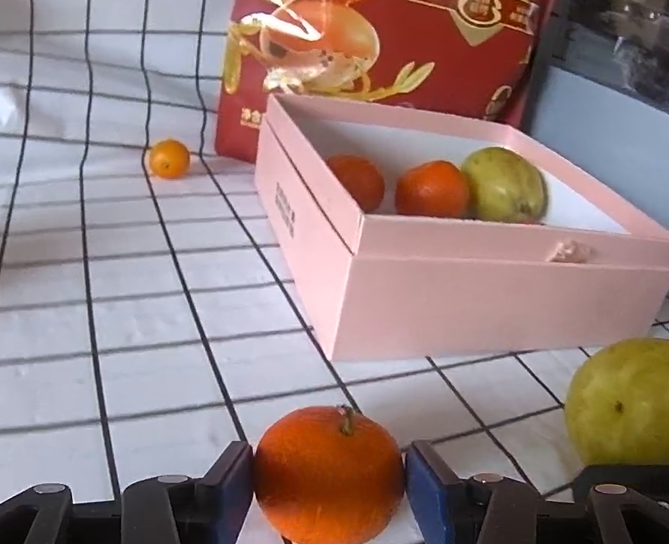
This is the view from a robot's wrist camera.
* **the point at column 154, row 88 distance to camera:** 414 mm
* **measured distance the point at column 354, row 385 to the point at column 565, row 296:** 114 mm
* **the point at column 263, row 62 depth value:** 403 mm
